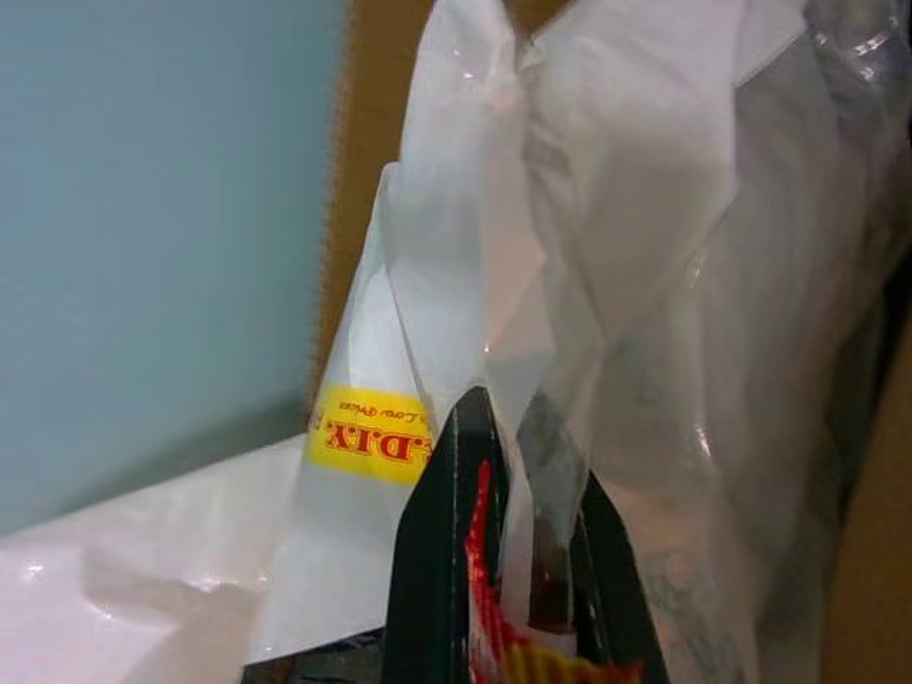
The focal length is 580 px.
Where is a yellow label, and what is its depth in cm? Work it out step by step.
Position in the image: (368, 435)
Endpoints: (362, 474), (381, 393)
Apparent size = sqrt((381 - 362)**2 + (474 - 393)**2) = 83 px
Physical size ~ 1.7 cm
Distance from the camera = focal length * physical size / apparent size = 580 * 1.7 / 83 = 11.9 cm
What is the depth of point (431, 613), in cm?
6.4
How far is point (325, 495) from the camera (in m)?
0.12
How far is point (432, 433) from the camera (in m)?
0.11
